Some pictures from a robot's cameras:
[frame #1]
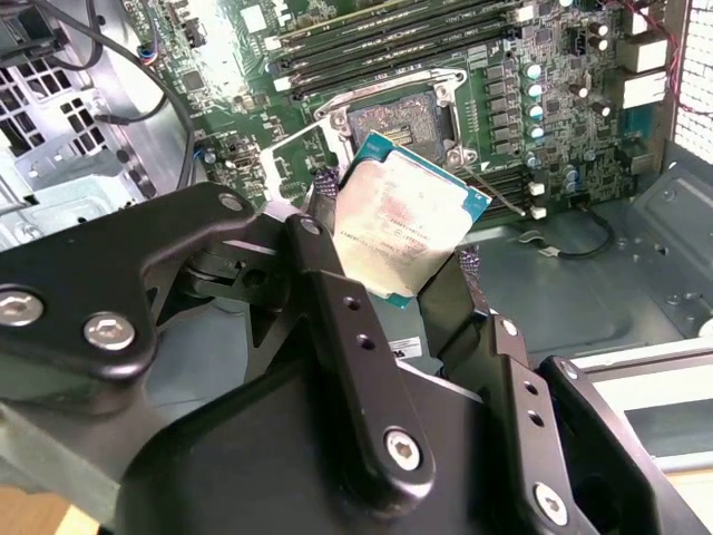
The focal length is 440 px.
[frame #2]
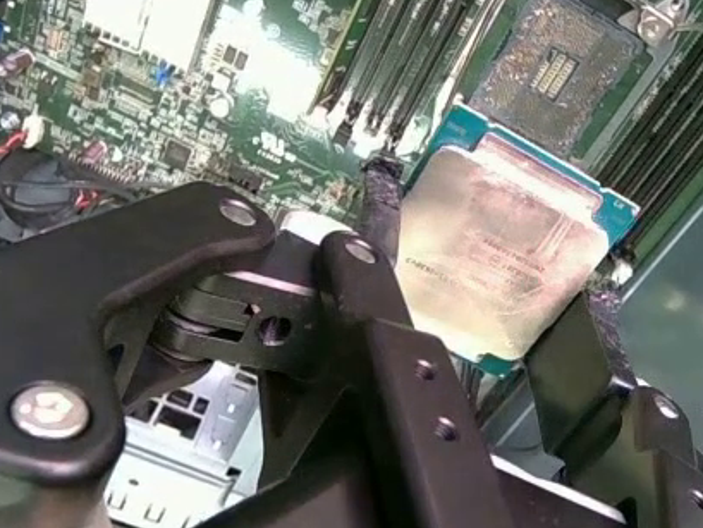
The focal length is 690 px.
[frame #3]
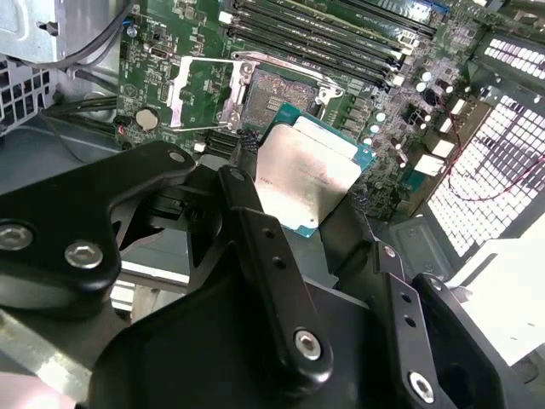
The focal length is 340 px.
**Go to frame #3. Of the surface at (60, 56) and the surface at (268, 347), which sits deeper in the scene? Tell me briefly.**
The more distant is the surface at (60, 56).

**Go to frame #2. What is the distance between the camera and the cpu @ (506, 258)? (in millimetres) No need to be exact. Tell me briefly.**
I'd say 139 millimeters.

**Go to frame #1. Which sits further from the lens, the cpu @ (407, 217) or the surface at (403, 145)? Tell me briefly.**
The surface at (403, 145) is the more distant one.

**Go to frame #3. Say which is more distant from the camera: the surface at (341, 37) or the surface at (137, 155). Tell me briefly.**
The surface at (341, 37), it's more distant.

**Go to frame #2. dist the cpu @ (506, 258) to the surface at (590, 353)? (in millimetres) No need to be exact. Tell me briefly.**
Somewhere around 26 millimeters.

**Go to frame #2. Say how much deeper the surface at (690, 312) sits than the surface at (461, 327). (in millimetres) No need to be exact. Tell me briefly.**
Roughly 127 millimeters farther from the camera.

